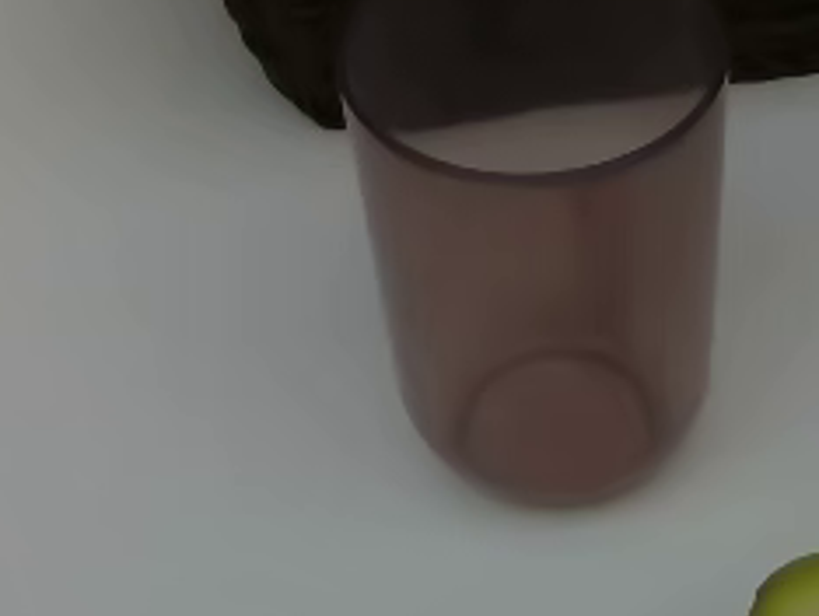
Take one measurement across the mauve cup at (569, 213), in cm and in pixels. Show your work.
Physical span ≈ 6.4 cm
Endpoints: (369, 213), (715, 213)
Span in the image = 715 − 369 = 346 px
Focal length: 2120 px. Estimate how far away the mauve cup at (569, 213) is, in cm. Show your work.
Distance from the camera = focal length × physical span / span in the image = 2120 × 6.4 / 346 = 39.2 cm
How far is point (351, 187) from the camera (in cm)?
50.2
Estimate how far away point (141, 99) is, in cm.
51.8
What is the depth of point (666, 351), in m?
0.419
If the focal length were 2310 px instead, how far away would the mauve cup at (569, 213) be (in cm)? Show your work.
Distance from the camera = focal length × physical span / span in the image = 2310 × 6.4 / 346 = 42.7 cm
